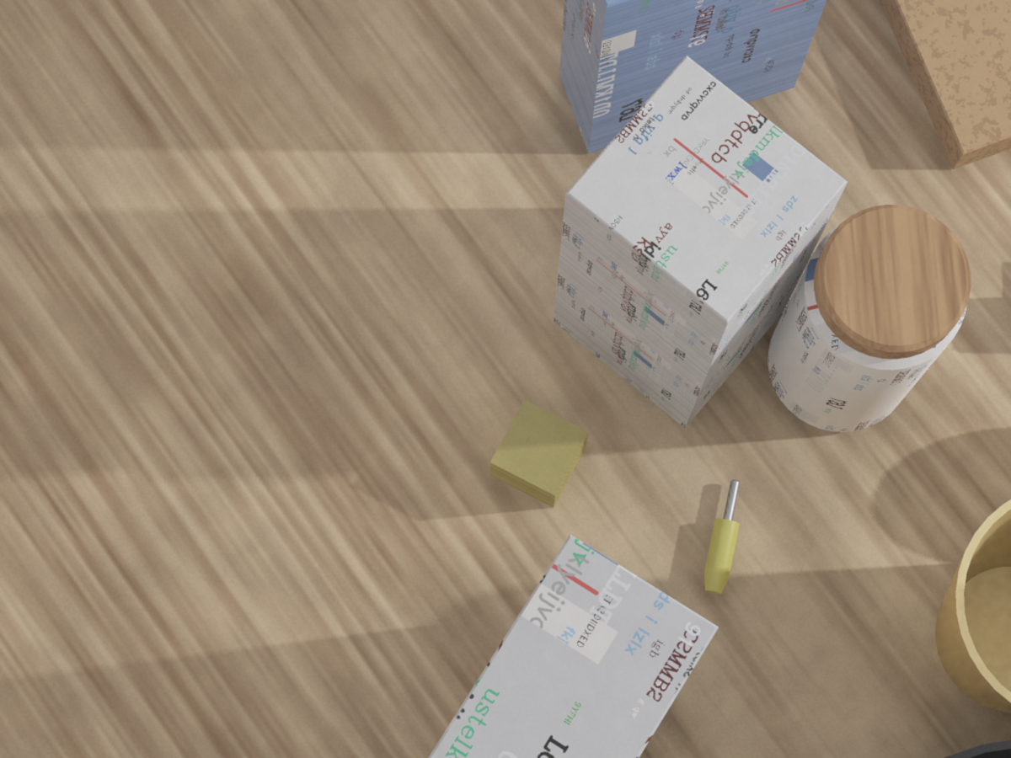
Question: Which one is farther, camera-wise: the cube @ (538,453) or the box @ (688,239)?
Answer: cube

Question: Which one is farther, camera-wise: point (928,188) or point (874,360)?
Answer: point (928,188)

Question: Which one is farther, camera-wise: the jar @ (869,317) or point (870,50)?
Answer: point (870,50)

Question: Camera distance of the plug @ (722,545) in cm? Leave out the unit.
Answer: 92.1

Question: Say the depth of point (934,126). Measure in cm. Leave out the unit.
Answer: 97.2

